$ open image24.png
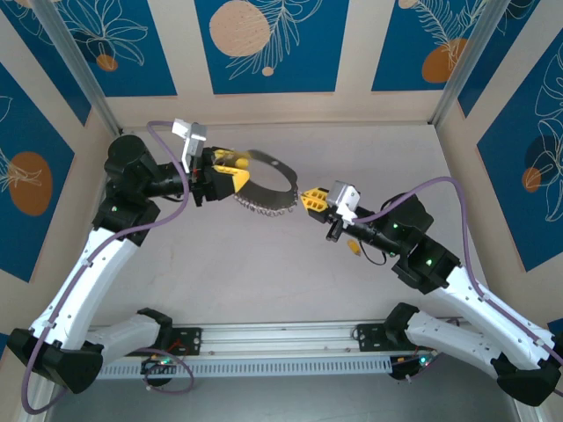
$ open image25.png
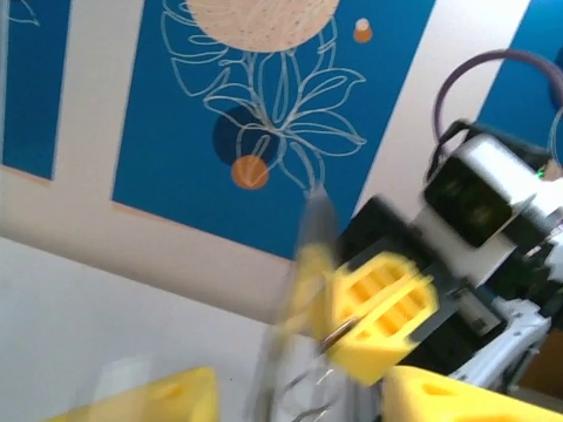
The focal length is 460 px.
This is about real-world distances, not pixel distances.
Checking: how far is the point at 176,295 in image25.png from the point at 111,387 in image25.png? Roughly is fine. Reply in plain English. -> It comes to 24 centimeters.
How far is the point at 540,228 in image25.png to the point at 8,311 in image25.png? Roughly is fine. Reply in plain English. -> About 74 centimeters.
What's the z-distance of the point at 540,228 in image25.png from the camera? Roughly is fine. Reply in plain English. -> Close to 21 centimeters.
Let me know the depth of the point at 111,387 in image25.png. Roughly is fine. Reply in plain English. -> Around 63 centimeters.
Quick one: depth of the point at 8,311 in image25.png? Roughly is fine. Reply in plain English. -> I'd say 70 centimeters.
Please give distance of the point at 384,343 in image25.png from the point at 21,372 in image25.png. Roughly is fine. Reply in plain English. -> My estimate is 58 centimeters.
